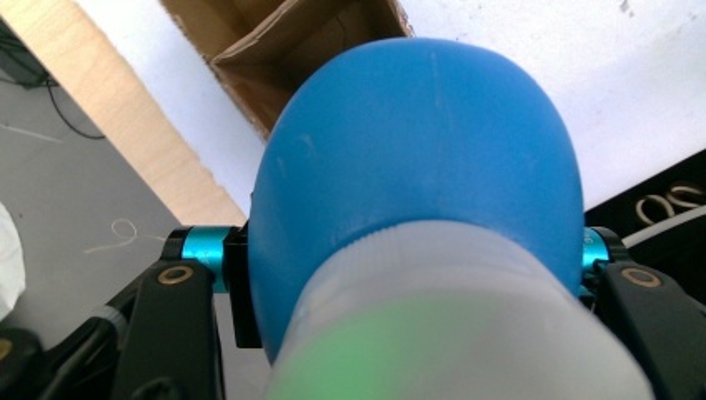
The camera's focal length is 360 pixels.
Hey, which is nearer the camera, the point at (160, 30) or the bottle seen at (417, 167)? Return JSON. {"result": "bottle seen at (417, 167)"}
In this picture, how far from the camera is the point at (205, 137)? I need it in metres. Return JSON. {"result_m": 0.365}
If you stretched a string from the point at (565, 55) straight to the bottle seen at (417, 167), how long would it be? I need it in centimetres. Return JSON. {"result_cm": 33.5}
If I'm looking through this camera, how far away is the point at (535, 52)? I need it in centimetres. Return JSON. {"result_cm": 33.0}
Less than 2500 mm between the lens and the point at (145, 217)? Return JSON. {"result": true}
